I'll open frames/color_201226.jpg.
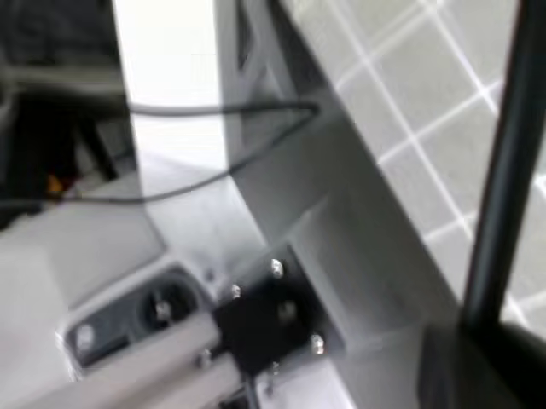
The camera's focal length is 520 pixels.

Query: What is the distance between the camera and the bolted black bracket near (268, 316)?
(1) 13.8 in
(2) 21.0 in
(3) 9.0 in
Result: (1)
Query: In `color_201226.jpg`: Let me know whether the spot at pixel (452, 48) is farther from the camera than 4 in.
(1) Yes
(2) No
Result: (1)
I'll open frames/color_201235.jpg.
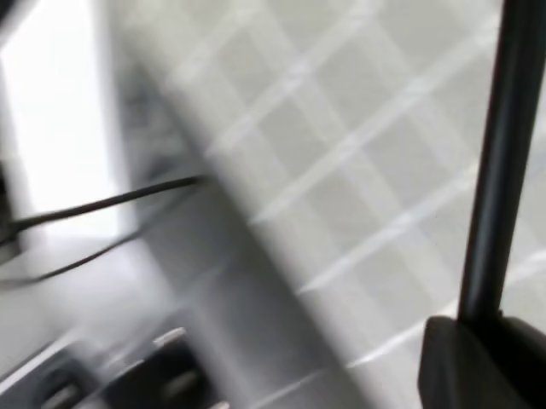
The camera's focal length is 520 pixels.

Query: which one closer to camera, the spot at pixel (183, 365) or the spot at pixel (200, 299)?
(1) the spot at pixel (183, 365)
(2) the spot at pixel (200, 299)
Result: (1)
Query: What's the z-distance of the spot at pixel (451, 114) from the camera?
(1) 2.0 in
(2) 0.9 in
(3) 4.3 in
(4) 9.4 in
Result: (4)
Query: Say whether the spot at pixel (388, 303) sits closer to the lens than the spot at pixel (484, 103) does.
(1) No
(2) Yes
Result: (1)
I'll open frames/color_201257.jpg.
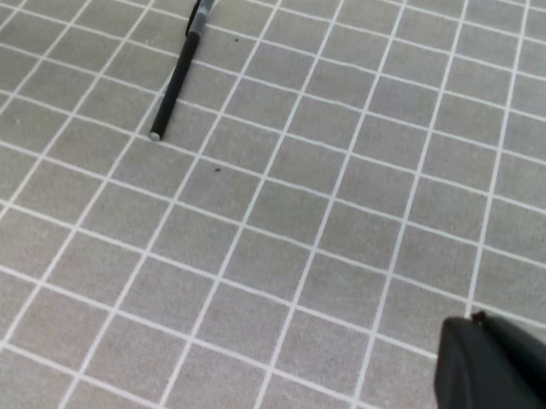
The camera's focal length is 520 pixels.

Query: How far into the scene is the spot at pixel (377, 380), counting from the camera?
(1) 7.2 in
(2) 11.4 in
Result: (2)
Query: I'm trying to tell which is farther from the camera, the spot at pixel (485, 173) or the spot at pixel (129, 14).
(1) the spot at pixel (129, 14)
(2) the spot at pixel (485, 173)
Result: (1)
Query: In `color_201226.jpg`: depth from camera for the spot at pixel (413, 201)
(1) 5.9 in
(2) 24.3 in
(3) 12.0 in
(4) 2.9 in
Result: (3)
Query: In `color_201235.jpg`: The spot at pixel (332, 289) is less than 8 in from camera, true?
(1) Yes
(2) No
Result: (2)
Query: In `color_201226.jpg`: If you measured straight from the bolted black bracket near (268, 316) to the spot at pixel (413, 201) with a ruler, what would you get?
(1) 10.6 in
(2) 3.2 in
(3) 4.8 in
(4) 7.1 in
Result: (3)
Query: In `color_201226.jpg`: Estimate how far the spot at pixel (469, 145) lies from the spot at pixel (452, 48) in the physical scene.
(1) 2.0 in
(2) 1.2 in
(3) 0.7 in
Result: (1)
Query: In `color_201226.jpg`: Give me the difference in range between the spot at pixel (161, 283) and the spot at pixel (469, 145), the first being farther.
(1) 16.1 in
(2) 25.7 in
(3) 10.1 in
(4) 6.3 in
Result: (3)
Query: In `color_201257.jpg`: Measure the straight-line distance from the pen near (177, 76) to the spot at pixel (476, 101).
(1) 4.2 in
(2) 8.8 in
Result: (2)
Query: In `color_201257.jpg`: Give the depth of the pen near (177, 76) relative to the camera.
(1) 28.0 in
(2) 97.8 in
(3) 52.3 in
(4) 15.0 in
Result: (4)
